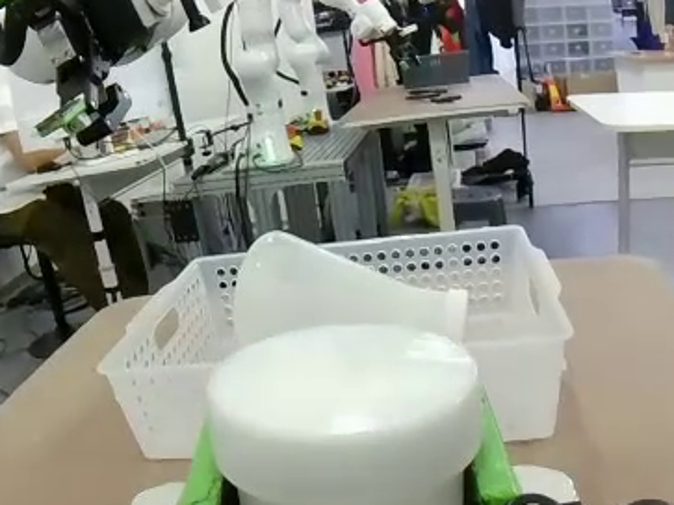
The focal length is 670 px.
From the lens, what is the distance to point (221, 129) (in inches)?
108.95

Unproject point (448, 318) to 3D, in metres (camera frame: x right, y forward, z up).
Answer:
(0.078, 0.468, -0.046)

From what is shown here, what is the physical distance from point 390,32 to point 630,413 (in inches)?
91.24

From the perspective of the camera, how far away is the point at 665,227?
3286mm

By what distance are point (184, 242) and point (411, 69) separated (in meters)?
1.218

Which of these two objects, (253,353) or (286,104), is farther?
(286,104)

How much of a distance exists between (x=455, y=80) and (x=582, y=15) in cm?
385.9

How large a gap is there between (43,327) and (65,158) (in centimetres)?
112.3

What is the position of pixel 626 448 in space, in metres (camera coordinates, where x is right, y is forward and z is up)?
(0.172, 0.362, -0.115)

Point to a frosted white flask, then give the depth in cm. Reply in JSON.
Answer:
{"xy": [340, 429], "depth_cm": 10.4}

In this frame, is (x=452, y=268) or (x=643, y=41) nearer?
(x=452, y=268)

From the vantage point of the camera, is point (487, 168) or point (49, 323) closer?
point (49, 323)

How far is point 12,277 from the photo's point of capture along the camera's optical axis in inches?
146.36

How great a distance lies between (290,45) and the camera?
2.398 meters

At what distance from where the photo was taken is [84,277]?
8.077ft

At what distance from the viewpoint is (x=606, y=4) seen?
577.8 centimetres

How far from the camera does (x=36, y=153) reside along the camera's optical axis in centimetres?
241.2

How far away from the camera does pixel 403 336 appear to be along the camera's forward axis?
0.138 m
